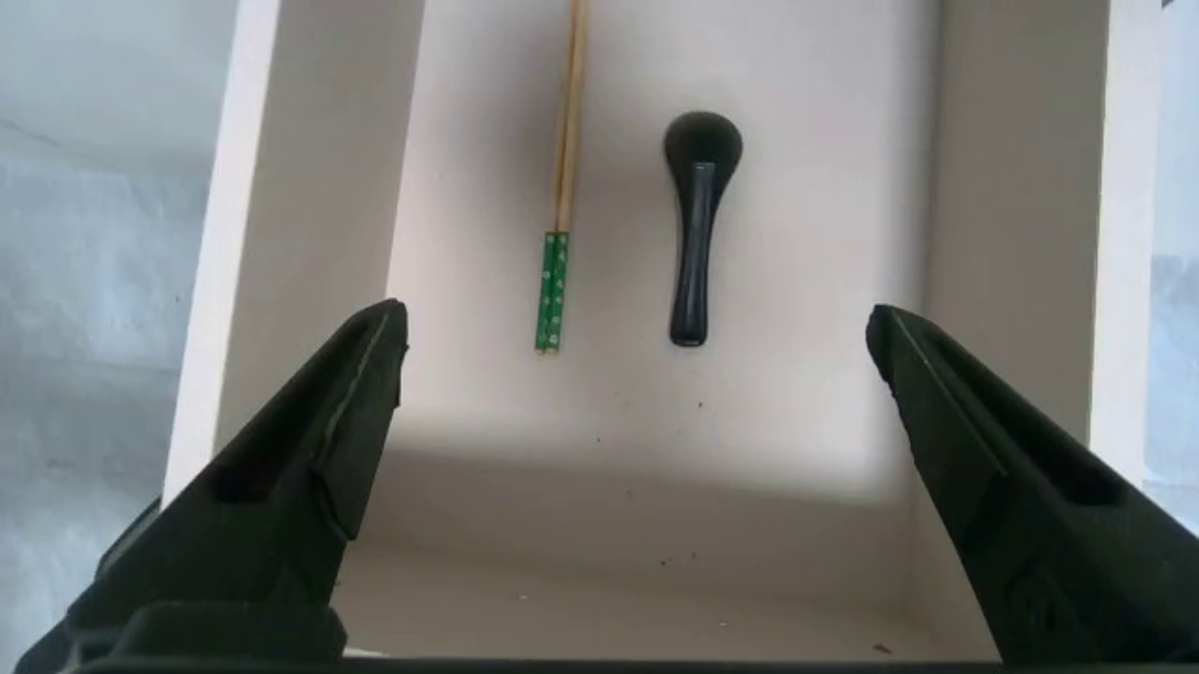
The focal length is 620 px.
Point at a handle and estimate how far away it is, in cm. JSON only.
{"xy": [688, 317], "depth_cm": 36.7}
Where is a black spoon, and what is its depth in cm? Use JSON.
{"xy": [701, 143], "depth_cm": 36.7}
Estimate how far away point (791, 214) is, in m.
0.387
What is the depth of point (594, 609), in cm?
31.1
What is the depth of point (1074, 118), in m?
0.258
